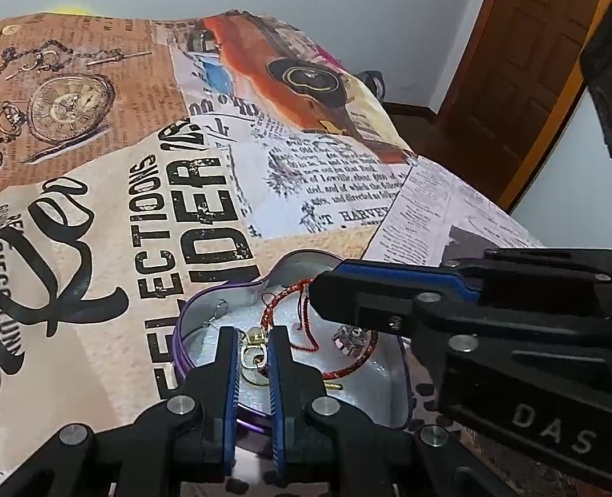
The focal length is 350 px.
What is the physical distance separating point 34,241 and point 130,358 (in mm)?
124

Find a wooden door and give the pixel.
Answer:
(547, 24)

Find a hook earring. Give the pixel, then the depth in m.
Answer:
(218, 311), 0.147 m

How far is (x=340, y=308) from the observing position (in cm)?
12.6

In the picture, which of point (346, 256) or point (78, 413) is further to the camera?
point (346, 256)

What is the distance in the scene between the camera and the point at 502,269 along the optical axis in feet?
0.38

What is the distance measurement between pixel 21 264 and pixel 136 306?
3.73 inches

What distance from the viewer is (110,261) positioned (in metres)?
0.17

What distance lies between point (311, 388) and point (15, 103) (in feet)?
1.68

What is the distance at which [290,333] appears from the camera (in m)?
0.15

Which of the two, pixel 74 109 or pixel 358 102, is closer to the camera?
pixel 74 109

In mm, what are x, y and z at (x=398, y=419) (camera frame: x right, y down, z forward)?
(39, 68, 127)

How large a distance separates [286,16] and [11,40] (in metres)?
1.26

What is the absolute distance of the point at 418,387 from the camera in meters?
0.17

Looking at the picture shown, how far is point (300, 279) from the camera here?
177mm

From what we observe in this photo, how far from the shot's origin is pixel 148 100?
1.281ft

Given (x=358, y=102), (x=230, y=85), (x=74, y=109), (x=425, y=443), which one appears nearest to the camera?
(x=425, y=443)

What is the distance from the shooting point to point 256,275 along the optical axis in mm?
203

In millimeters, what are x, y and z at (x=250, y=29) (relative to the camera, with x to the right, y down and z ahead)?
(-103, -465, 634)

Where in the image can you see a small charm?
(350, 339)
